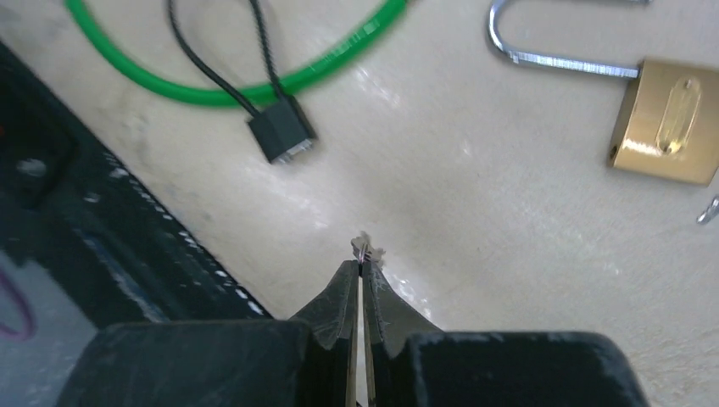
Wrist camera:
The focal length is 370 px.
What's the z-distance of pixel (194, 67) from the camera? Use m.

Approx. 0.255 m.

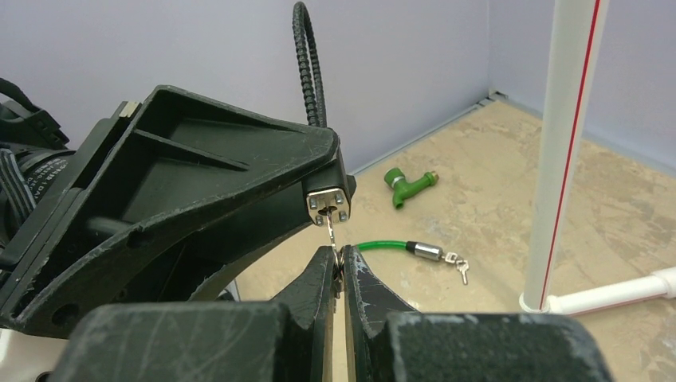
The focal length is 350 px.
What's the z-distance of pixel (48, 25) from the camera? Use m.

Approx. 0.483 m.

